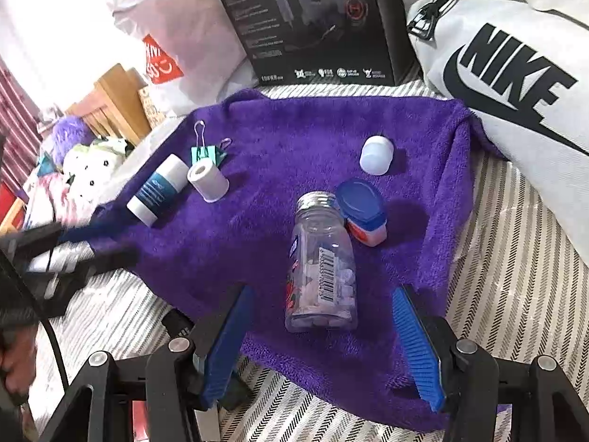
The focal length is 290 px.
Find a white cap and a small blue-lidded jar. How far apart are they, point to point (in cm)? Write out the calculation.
White cap: at (376, 158), depth ≈ 20.3 cm
Small blue-lidded jar: at (360, 201), depth ≈ 16.1 cm
Gap in the image plane ≈ 3.7 cm
Depth gap = 20.3 - 16.1 = 4.2 cm
Straight-line distance = √(gap in the image plane² + depth gap²) = √(3.7² + 4.2²) = 5.6 cm
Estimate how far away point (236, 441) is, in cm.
12.7
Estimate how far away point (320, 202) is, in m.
0.175
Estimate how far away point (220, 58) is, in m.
0.353
